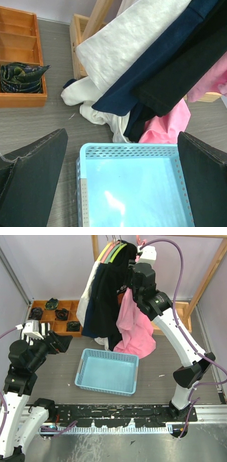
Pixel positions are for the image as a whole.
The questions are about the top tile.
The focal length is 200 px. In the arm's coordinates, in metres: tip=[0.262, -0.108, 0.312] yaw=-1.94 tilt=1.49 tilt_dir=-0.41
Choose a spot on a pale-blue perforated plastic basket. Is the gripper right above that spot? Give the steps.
Pale-blue perforated plastic basket: pixel (80, 155)
Going straight down, the gripper lands at: (53, 198)
Offset right in the picture ≈ 0.022 m
Offset up in the picture ≈ 0.062 m
Picture right, in the arm's axes = (cos(yaw), sin(yaw)) = (cos(-1.94), sin(-1.94)) = (-0.361, -0.933)
Picture up, in the arm's axes = (-sin(yaw), cos(yaw)) = (0.933, -0.361)
Move = offset right × picture right + offset up × picture up = 0.022 × (-0.361, -0.933) + 0.062 × (0.933, -0.361) = (0.050, -0.043) m
Target = tip + move = (0.262, -0.108) + (0.050, -0.043) = (0.312, -0.151) m
Distance to move = √(0.050² + (-0.043)²) = 0.066 m
Lined up (within 0.02 m)? 0.066 ≥ 0.02, so no
